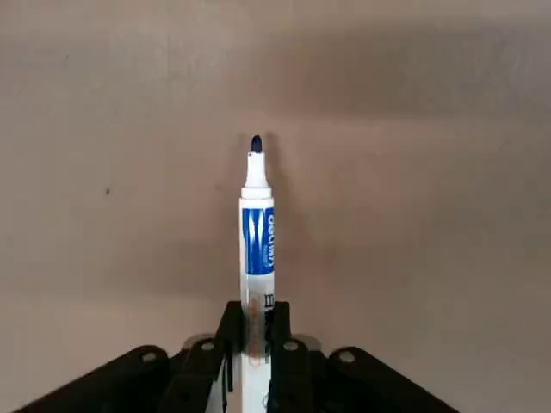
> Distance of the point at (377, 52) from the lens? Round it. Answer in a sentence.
In camera coordinates, the point at (377, 52) has a depth of 14 centimetres.
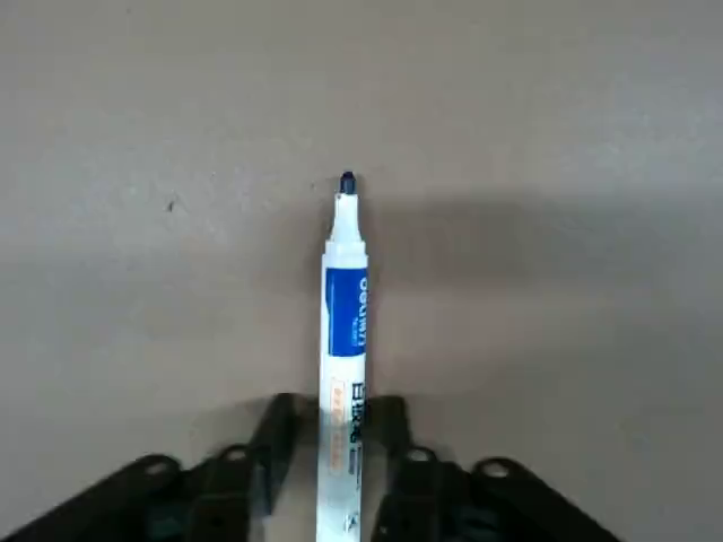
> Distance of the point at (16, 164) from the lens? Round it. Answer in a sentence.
In camera coordinates, the point at (16, 164) has a depth of 15 centimetres.
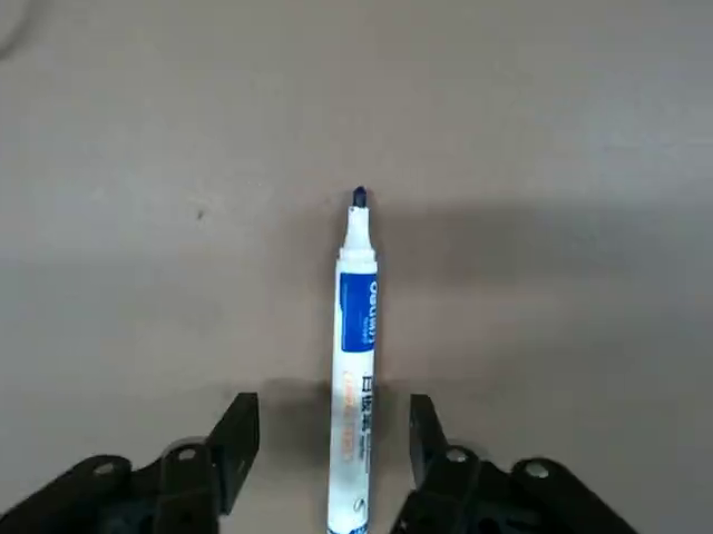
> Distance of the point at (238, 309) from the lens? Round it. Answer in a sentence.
In camera coordinates, the point at (238, 309) has a depth of 17 centimetres.
